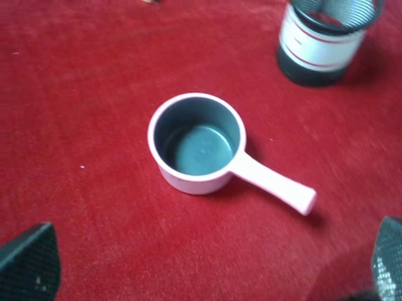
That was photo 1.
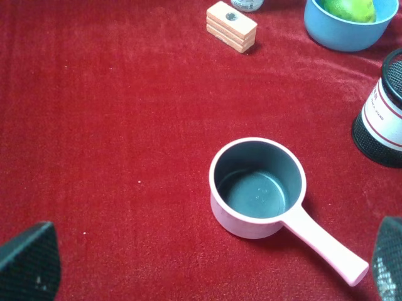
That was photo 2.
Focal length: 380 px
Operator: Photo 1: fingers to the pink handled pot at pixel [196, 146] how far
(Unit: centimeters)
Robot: 27.3
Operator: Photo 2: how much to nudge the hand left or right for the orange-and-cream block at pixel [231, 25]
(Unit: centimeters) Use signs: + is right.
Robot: 3.4
